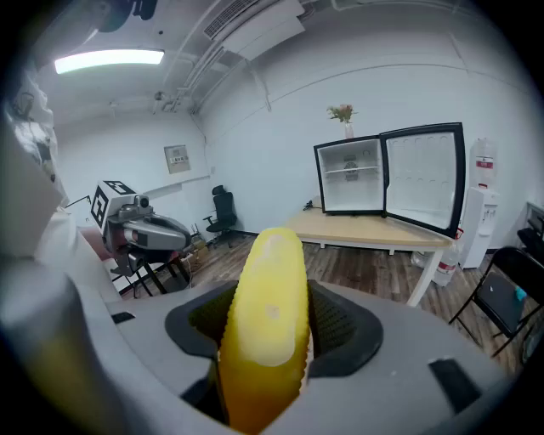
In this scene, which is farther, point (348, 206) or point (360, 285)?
point (360, 285)

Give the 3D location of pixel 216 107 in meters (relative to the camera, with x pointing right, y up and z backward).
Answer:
(-1.095, 2.124, -1.915)

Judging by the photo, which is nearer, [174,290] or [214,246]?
[174,290]

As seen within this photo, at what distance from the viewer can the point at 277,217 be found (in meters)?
2.12

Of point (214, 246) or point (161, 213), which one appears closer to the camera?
point (161, 213)

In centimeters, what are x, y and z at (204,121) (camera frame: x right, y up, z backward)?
(-149.4, 208.0, -222.5)

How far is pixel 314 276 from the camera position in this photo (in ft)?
4.20

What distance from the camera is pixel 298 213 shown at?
108.0cm

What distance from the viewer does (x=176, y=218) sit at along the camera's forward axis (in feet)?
7.11

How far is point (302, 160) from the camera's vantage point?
1.53 m

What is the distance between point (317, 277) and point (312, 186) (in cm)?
109.1

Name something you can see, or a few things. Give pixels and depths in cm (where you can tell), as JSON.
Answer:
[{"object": "swung-out door", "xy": [425, 179]}, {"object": "fridge", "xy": [350, 177], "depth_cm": 86.1}]

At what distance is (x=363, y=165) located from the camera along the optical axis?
0.77 meters

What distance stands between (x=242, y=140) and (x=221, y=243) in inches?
81.56

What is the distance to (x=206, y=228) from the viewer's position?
2358 millimetres

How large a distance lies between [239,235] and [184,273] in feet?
4.64

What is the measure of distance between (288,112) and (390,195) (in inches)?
60.24

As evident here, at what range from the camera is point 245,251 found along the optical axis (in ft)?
6.98
